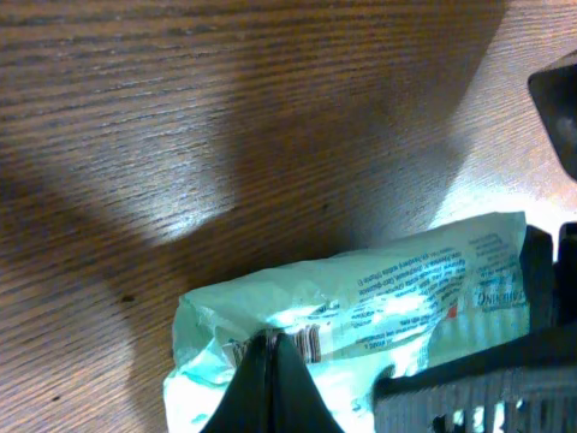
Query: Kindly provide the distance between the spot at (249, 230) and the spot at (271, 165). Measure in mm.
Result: Straight line: 17 mm.
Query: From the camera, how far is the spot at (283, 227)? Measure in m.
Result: Close to 0.108 m.
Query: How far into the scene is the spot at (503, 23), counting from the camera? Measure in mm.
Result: 141 mm from the camera.
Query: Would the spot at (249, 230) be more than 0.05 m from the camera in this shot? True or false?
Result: true
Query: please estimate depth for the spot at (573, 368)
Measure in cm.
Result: About 9.2 cm from the camera.
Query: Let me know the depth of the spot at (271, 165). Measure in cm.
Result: It's 9.5 cm away.
